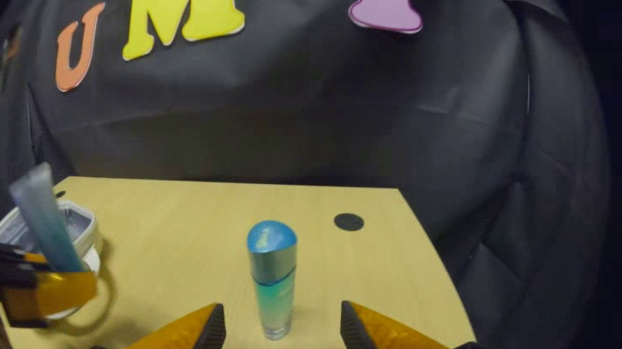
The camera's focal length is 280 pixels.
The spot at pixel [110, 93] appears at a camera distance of 25.4 inches.
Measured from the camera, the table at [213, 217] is 21.4 inches away.
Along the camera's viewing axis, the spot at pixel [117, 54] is 23.4 inches out.
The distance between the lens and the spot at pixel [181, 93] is 25.1 inches.
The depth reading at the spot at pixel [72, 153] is 29.1 inches.
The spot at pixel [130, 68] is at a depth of 24.1 inches.
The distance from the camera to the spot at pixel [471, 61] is 22.1 inches.
